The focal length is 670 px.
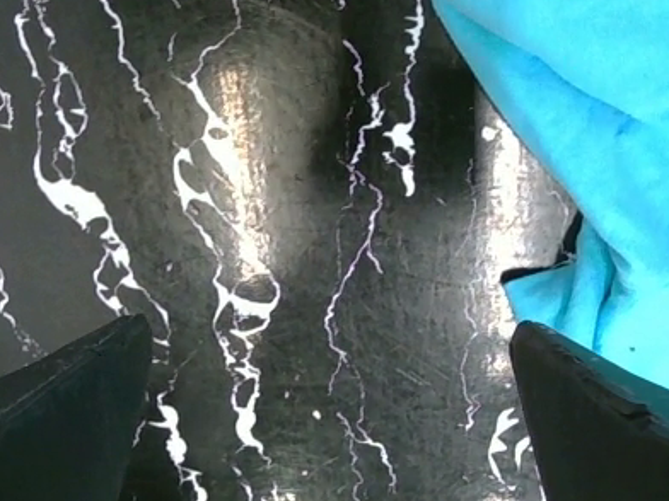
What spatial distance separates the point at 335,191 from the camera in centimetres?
24.5

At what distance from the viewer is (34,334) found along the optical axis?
0.910 feet

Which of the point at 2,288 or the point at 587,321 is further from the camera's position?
the point at 2,288

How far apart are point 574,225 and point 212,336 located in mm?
146

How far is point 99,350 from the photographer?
0.119 meters

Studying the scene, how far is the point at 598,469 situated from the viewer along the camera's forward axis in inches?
4.15

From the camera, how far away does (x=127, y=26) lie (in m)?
0.234

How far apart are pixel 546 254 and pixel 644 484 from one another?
0.534 ft

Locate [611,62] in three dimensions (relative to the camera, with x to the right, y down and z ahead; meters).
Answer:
(0.082, -0.056, 0.196)

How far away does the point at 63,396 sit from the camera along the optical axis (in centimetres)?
10.2

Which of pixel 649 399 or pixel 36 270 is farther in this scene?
pixel 36 270

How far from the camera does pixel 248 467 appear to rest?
28.8cm

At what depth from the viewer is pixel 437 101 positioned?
232mm

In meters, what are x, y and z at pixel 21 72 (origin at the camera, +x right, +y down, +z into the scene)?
(-0.114, -0.065, 0.242)

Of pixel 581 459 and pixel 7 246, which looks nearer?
pixel 581 459

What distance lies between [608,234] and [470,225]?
0.166 ft

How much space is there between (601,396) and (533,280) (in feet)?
0.474

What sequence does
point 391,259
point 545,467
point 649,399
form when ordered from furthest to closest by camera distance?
1. point 391,259
2. point 545,467
3. point 649,399

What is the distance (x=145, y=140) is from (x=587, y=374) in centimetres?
18.6

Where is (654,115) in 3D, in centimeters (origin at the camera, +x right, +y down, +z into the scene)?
(9.9, -4.2, 20.3)

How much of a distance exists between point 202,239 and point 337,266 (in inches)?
2.08

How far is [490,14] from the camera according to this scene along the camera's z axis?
0.197 meters

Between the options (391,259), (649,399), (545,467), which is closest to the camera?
(649,399)
